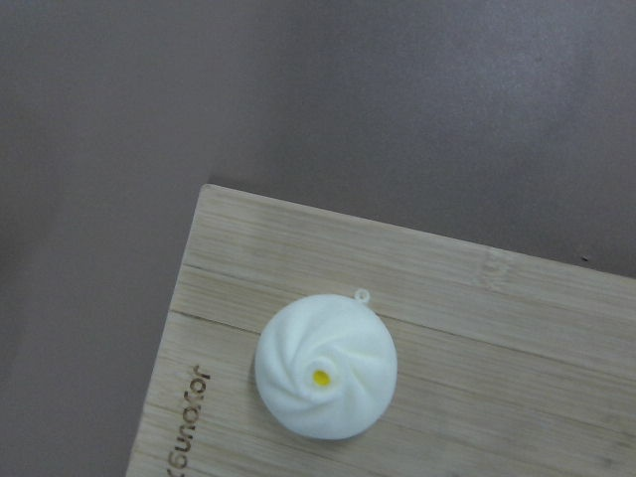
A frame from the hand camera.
Question: Quick one: depth of the point at x=227, y=47? Measure in metres. Return JSON.
Answer: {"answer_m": 0.247}

Question: Roughly how far is the point at x=466, y=370 from the point at x=551, y=128 in the actual scene? Measure in metres. Return JSON.
Answer: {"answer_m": 0.123}

Question: What margin of depth does the point at x=551, y=128 have over the point at x=295, y=376? Measure in metres. Return JSON.
Answer: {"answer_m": 0.050}

Question: From where this photo was taken, how far away is the point at x=466, y=370? Measure in metres. Return JSON.
Answer: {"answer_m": 0.202}

Question: What distance separates the point at x=481, y=45 from the camera? Measure in metres. Return JSON.
Answer: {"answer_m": 0.232}

Question: Compute the norm of the vector from the point at x=433, y=62 to the point at x=481, y=45. Measure in metres. Return JSON.
Answer: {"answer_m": 0.025}

Question: Tell me how far it is between the point at x=295, y=376 and the point at x=74, y=56. Measure in metres. Return JSON.
Answer: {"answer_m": 0.218}

